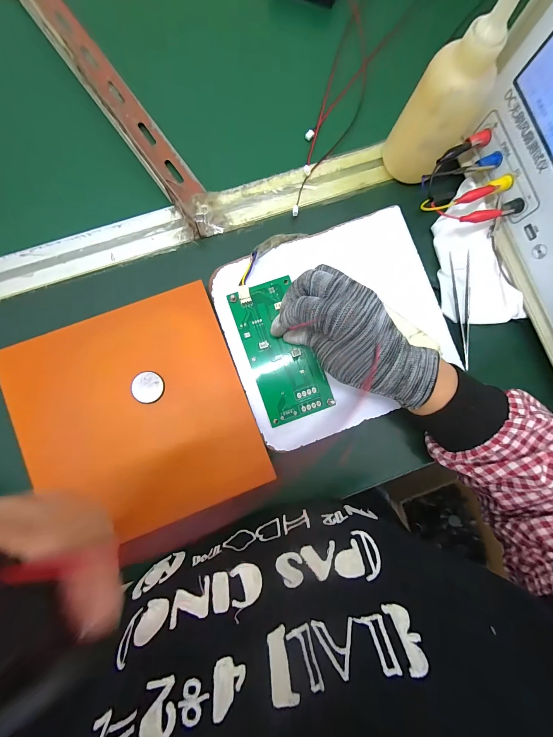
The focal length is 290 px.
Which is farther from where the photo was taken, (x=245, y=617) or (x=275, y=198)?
(x=275, y=198)

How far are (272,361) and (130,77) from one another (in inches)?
15.87

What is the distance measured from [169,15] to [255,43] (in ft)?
0.368

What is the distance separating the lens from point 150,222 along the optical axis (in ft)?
0.984

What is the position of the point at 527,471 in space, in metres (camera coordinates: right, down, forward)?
(0.193, 0.080, 0.222)

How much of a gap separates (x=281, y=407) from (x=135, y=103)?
0.360 meters

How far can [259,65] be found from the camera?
0.414 m

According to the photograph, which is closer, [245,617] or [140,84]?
[245,617]

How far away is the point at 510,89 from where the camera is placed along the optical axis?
248 millimetres

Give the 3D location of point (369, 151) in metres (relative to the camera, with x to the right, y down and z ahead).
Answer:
(0.103, -0.242, 0.321)

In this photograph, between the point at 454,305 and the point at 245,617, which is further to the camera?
the point at 454,305

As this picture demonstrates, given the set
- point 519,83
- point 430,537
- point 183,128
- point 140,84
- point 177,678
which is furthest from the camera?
point 430,537

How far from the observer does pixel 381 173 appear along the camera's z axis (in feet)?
1.042

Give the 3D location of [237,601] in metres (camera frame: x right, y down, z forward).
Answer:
(-0.026, 0.155, 0.191)

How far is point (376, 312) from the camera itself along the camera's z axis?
214 mm

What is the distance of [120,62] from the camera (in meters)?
0.344

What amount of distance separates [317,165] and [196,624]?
41.8 centimetres

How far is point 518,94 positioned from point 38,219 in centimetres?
70.2

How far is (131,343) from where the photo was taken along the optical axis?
10.60 inches

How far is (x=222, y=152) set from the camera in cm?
46.2

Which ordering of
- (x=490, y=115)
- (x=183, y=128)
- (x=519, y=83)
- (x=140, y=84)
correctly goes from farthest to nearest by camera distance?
(x=183, y=128), (x=140, y=84), (x=490, y=115), (x=519, y=83)

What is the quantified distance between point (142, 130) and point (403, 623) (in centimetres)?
47.7

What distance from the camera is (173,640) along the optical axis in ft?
0.580
